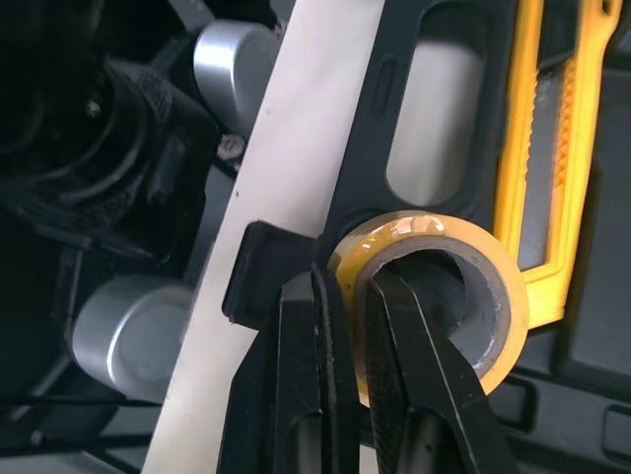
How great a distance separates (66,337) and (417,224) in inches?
11.00

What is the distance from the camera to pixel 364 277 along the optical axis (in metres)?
0.089

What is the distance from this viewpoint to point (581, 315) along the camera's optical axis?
0.114m

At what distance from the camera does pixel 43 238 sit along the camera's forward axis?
0.904 feet

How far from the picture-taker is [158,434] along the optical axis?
0.136 meters

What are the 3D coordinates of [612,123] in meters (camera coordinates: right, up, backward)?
(0.102, 0.039, -0.130)

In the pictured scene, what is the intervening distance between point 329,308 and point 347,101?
113 mm

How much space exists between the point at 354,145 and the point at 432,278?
5.6 centimetres

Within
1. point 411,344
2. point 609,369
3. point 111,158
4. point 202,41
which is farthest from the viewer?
point 202,41

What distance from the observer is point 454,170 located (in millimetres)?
143

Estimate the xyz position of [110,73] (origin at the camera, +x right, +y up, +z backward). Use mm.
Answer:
(-124, 101, -233)

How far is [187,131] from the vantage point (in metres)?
0.291

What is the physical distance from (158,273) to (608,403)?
28.3cm

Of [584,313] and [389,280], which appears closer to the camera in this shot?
[389,280]

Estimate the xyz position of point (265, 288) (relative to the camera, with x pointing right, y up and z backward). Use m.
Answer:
(-0.016, -0.016, -0.128)

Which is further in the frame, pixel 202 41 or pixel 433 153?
pixel 202 41

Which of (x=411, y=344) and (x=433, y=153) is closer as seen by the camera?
(x=411, y=344)

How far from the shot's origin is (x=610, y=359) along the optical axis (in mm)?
111

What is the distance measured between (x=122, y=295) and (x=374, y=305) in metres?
0.240

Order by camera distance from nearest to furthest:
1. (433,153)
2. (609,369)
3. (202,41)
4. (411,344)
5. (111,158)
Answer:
(411,344), (609,369), (433,153), (111,158), (202,41)

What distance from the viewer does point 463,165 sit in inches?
5.57

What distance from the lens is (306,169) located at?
6.07 inches

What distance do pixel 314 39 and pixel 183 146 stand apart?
0.499ft
